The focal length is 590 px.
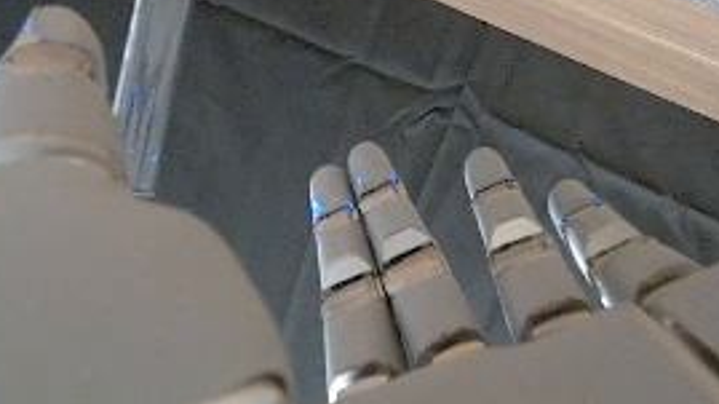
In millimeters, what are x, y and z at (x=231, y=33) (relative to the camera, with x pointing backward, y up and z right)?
(-655, 170, -139)

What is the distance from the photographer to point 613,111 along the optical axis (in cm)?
50.8

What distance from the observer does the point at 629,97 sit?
50.3cm

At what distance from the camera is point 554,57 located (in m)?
0.52

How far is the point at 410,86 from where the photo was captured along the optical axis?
0.57 meters

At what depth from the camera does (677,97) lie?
0.47m

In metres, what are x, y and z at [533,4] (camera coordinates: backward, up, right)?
(-0.407, 0.126, 0.121)

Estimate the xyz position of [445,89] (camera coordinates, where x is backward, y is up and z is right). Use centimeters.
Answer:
(-56.3, 9.8, 8.3)

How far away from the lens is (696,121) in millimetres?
486

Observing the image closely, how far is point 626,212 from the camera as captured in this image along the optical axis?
1.667 feet

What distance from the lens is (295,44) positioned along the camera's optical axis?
624 mm

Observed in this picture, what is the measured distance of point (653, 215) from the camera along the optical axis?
0.50 metres
